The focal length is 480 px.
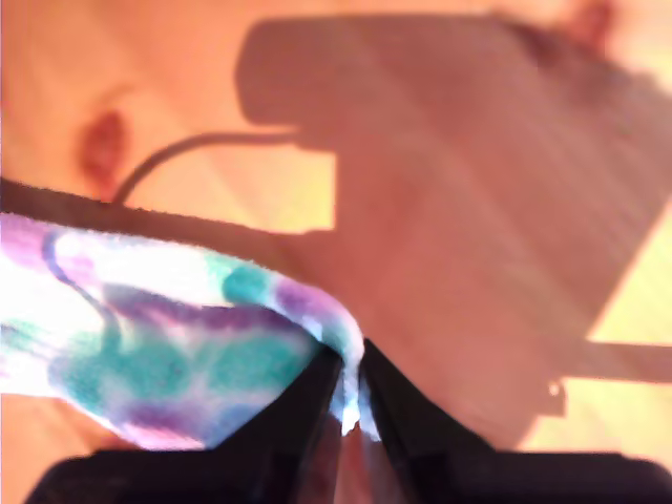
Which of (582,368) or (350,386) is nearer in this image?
(350,386)

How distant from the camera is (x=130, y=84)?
153mm

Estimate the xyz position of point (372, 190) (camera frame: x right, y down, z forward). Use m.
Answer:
(0.009, -0.019, 0.144)

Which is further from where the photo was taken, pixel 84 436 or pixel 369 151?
pixel 84 436

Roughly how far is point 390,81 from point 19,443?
0.176m

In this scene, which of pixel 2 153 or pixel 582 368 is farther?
pixel 2 153

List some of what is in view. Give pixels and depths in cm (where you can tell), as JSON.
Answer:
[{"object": "table", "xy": [156, 63], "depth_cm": 15.1}, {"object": "dark cable", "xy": [200, 142]}, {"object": "sock", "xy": [156, 335], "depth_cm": 13.8}]

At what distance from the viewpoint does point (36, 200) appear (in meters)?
0.161

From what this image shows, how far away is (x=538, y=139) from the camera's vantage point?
5.37 inches

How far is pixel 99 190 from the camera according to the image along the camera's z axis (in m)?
0.157

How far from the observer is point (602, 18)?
0.433ft

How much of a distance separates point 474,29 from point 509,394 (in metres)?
0.107

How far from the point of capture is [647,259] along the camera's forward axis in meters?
0.135

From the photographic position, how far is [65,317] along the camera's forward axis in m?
0.141

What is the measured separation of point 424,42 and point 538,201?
56 mm

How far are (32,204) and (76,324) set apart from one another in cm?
5.0

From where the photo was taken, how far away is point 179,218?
15.4 centimetres

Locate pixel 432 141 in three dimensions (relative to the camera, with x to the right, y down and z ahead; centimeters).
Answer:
(2.6, -3.3, 14.1)
